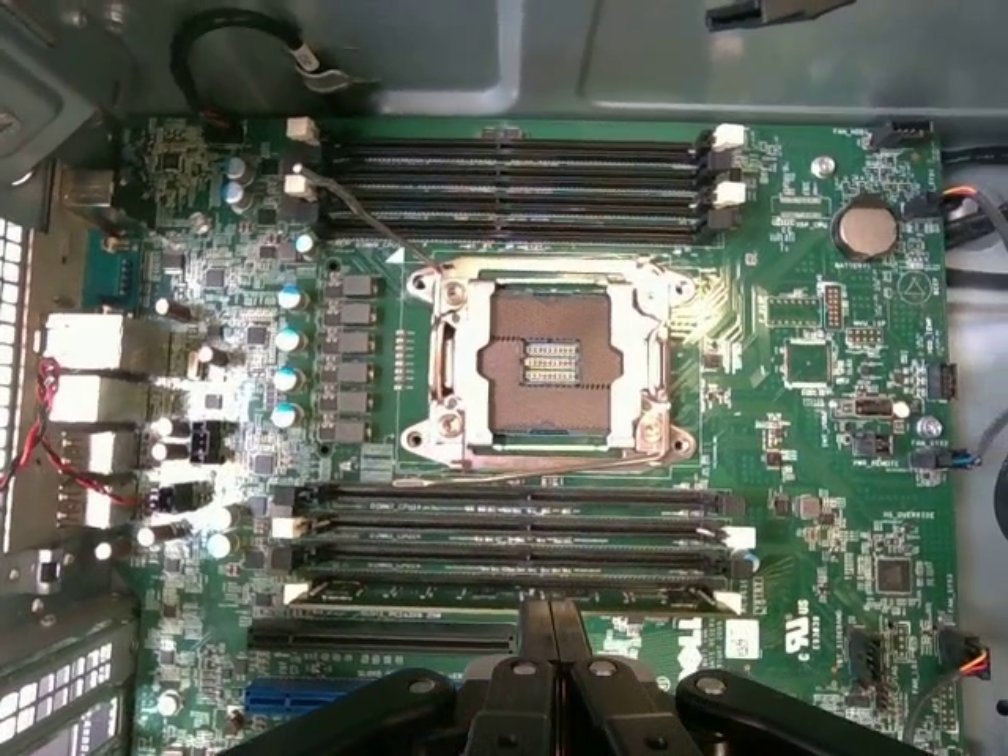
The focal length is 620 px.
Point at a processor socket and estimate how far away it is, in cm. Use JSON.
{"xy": [552, 370], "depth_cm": 22.2}
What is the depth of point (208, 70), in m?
0.206
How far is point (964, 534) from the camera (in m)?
0.224
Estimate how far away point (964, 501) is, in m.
0.226
